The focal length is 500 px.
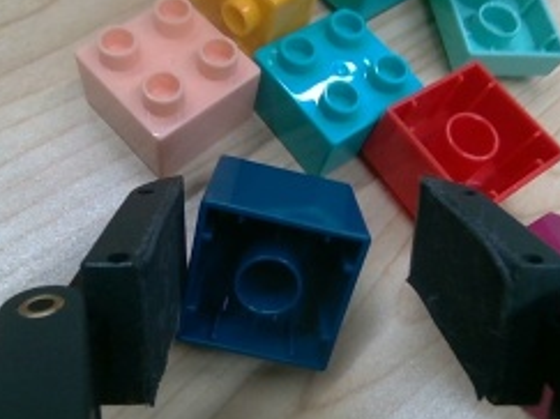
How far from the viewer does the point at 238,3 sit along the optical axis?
0.115 meters

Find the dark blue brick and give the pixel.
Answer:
[270,263]

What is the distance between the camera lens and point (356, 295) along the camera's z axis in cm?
12.1

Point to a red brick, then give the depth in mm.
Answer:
(464, 139), 124 mm

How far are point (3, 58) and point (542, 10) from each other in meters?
0.157

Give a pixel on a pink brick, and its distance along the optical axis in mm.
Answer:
(167, 74), 108 mm

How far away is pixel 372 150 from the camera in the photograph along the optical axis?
12.8 centimetres

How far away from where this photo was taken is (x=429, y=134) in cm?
12.5

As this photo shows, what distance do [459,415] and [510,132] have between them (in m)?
0.068

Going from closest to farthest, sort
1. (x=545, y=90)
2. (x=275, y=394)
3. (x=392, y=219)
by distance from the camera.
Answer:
(x=275, y=394), (x=392, y=219), (x=545, y=90)

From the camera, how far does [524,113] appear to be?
12.2cm

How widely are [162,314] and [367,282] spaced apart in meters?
0.060

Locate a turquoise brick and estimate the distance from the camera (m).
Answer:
(337,86), 0.117 m

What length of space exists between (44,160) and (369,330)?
0.088 meters

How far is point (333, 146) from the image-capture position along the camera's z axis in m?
0.116

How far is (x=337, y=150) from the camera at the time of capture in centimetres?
12.0

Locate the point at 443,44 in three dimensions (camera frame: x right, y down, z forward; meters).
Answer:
(0.051, -0.052, 0.159)

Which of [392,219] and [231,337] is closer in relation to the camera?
[231,337]

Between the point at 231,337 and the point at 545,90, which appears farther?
the point at 545,90

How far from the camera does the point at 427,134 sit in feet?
0.412

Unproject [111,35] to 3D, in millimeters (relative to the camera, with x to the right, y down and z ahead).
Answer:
(-39, -40, 111)
